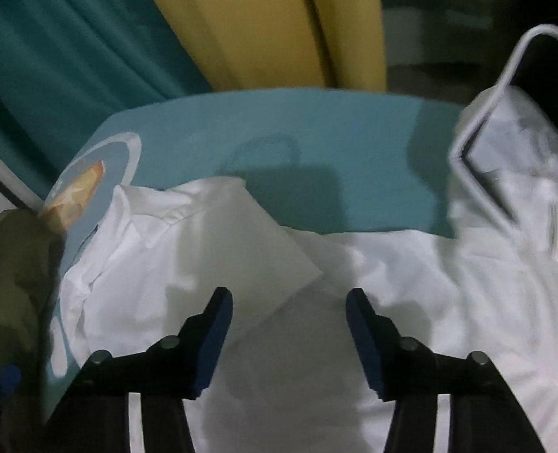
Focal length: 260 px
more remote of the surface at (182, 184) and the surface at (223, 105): The surface at (223, 105).
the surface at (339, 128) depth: 20.2 cm.
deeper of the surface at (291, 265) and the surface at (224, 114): The surface at (224, 114).
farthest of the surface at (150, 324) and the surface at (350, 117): The surface at (350, 117).
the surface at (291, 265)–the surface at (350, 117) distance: 14.9 cm.
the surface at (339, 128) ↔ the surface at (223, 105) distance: 15.5 cm.
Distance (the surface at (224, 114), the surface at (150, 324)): 22.7 cm.
